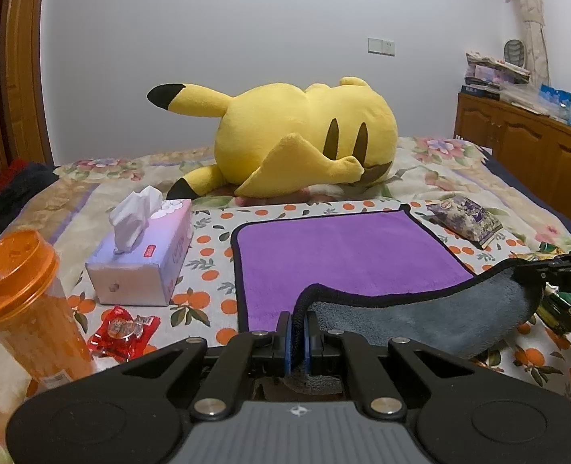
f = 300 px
I'd like to know which is nearer the camera: pixel (x=67, y=196) or pixel (x=402, y=328).
pixel (x=402, y=328)
I'd like to know which is nearer the camera: pixel (x=276, y=298) or pixel (x=462, y=84).
pixel (x=276, y=298)
I'd like to know which is nearer the camera: pixel (x=154, y=307) or pixel (x=428, y=34).
pixel (x=154, y=307)
In this picture, how far from the camera is pixel (x=241, y=46)? Report lengths in centimeters.
~133.5 cm
Find the distance between pixel (x=462, y=84) and pixel (x=67, y=196). Report lengths in centimeters.
~213.0 cm
